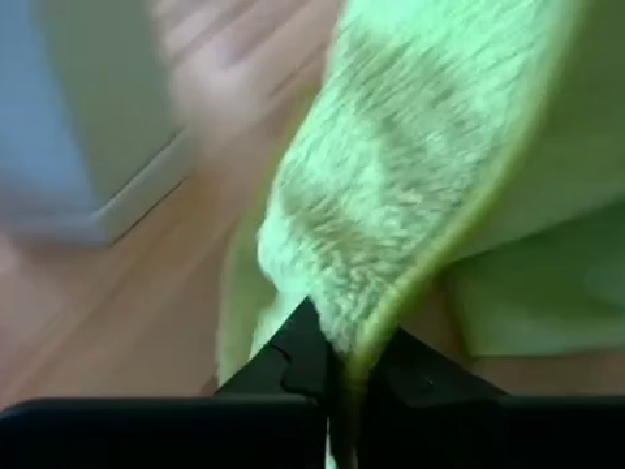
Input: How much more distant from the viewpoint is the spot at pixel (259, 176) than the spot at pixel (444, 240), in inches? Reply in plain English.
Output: The depth of the spot at pixel (259, 176) minus the depth of the spot at pixel (444, 240) comes out to 6.2 inches.
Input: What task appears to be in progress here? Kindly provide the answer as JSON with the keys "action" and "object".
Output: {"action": "gripping and lifting or moving", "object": "green cloth"}
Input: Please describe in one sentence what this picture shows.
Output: A black gripper pinches a fuzzy light green cloth with a yellow-green edge above a blurred wooden floor, with a pale wall corner and baseboard at the upper left.
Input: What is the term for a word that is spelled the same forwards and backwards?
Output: Such a word is called a palindrome.
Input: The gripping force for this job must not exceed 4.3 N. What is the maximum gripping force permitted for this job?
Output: The maximum permitted gripping force is 4.3 N.
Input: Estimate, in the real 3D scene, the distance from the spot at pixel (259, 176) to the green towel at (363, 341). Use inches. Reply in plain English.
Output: Measured in 3D, the distance from the spot at pixel (259, 176) to the green towel at (363, 341) is 7.0 inches.
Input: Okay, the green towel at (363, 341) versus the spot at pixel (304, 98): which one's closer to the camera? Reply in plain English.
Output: Comparing the green towel at (363, 341) with the spot at pixel (304, 98), the nearer to the camera is the green towel at (363, 341).
